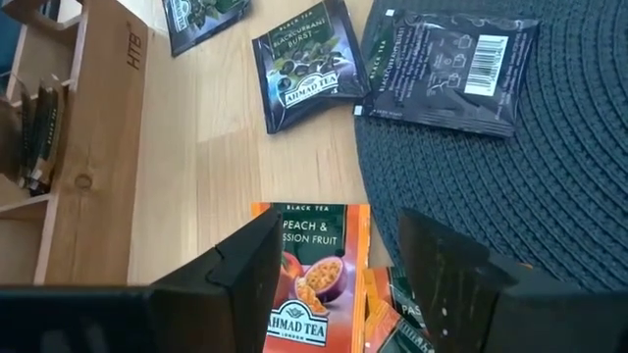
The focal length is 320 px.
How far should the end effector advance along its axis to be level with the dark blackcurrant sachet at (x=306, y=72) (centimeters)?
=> 10.1 cm
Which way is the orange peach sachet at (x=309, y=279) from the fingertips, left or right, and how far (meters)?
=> 0.012 m to the left
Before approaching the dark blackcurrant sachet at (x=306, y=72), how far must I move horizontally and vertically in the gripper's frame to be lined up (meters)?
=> 0.014 m to the left, then 0.047 m up
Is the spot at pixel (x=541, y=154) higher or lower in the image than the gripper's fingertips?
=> higher
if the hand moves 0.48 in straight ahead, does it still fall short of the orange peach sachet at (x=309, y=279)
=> yes
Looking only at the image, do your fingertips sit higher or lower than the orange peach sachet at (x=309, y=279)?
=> higher
